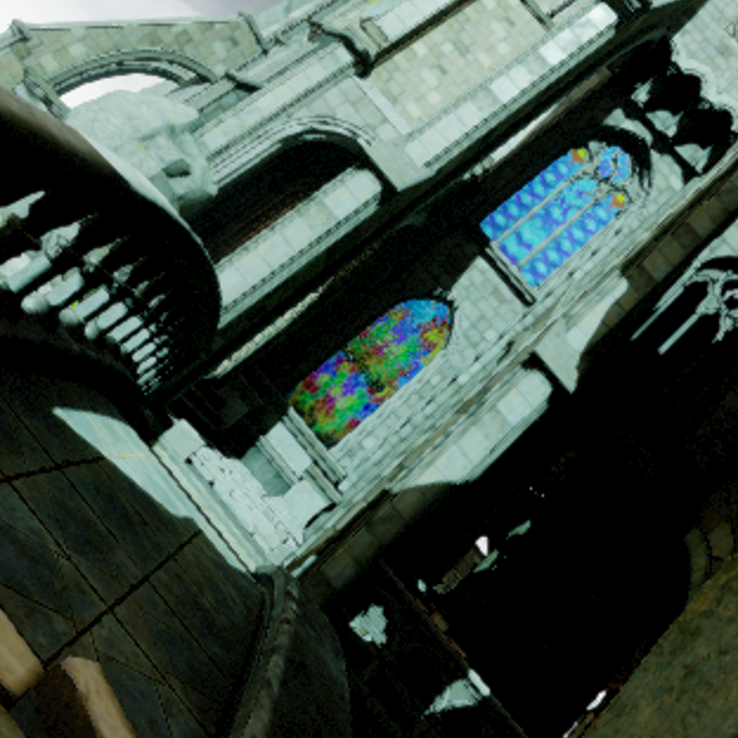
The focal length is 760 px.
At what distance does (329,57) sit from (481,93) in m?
6.56

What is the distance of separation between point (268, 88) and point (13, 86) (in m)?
9.22

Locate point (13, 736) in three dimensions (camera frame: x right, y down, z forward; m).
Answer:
(-1.18, 1.21, 3.12)

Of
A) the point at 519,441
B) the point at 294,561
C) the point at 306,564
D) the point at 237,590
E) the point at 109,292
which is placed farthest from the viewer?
the point at 519,441

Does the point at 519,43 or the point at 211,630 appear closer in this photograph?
the point at 211,630

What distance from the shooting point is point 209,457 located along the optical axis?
14.2 m

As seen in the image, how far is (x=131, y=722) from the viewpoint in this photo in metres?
4.20

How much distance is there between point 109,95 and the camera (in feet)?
55.4

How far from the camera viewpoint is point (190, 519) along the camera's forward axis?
7805mm

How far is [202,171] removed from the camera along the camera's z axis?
17.4 meters

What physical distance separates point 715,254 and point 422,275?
7740 mm

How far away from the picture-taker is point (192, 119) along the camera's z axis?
17.6 metres

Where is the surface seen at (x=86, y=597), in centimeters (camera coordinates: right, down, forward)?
(-145, 114, 462)

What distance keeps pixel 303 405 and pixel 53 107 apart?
1156cm

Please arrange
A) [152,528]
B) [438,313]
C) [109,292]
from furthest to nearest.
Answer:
[438,313] → [109,292] → [152,528]

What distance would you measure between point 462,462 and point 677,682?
893 centimetres

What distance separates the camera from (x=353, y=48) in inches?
704

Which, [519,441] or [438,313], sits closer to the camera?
[519,441]

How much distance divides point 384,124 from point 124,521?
563 inches

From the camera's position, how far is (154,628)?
16.7ft

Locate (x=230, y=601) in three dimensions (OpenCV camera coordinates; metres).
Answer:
(-1.05, 1.78, 6.82)

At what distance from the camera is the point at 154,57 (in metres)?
23.8

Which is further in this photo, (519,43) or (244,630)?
(519,43)
